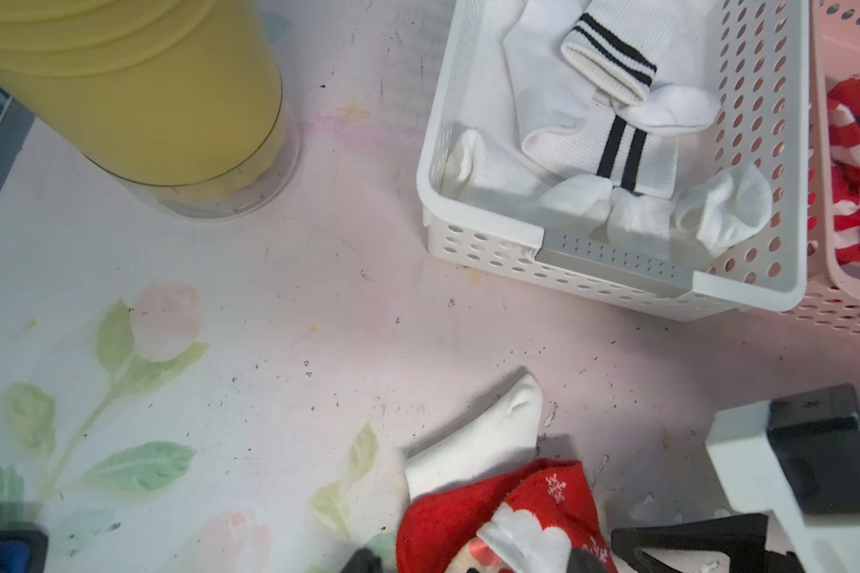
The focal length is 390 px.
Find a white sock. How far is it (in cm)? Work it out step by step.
Pixel: (619, 39)
Edge pixels: (590, 2), (668, 48)
Apparent size = sqrt((668 - 590)^2 + (48 - 2)^2) = 91 px
Physical size: about 7.4 cm
Depth = focal length * physical size / apparent size = 390 * 7.4 / 91 = 31.7 cm
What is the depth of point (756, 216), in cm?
23.3
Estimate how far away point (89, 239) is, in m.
0.24
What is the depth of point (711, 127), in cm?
30.9
